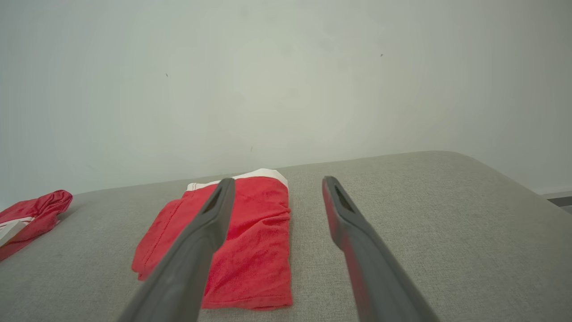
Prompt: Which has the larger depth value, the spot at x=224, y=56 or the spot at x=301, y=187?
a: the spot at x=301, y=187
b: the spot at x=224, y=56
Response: b

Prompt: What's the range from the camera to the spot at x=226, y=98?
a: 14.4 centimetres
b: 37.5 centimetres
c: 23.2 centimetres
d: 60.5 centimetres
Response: d

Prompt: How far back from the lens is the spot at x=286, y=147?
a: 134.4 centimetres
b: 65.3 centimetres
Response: b

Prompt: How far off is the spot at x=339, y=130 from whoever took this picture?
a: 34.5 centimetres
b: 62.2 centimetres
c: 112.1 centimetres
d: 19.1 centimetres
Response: b

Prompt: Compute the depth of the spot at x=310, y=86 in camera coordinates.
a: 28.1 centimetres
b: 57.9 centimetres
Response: b

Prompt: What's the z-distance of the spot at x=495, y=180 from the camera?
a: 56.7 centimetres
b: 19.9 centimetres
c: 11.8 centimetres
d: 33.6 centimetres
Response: d

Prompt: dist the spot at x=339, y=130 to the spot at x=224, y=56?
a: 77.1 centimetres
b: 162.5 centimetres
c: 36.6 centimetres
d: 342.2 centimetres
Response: c

